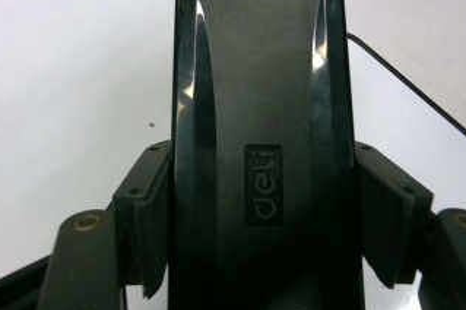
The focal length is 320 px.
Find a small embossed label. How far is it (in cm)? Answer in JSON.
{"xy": [262, 155], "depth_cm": 7.8}
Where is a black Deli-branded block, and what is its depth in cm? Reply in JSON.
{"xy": [263, 253], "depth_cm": 7.5}
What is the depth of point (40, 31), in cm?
18.7
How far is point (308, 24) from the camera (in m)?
0.082
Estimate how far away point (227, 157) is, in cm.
7.8
